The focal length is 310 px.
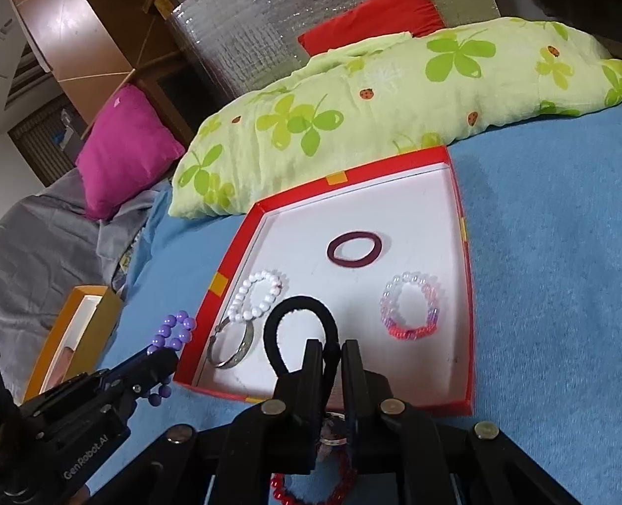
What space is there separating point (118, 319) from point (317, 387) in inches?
24.13

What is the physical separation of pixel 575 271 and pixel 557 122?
246mm

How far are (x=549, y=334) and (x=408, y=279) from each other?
117mm

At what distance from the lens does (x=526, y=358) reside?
0.144m

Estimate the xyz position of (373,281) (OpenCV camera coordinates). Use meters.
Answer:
(0.052, 0.024, 0.249)

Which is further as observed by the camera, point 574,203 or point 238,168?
point 238,168

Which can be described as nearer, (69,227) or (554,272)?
(554,272)

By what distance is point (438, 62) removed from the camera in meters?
0.302

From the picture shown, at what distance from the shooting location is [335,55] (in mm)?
655

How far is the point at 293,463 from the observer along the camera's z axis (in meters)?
0.063

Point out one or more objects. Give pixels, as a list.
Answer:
- black hair band (295, 321)
- red bead bracelet (312, 496)

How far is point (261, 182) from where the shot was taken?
451 mm

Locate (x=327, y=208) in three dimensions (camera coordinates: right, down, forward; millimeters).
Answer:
(20, -53, 362)

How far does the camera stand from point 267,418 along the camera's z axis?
71 mm

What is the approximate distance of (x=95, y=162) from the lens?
751 millimetres

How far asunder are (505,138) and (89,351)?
767mm

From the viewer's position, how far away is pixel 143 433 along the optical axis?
268mm

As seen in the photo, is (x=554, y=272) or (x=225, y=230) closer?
(x=554, y=272)
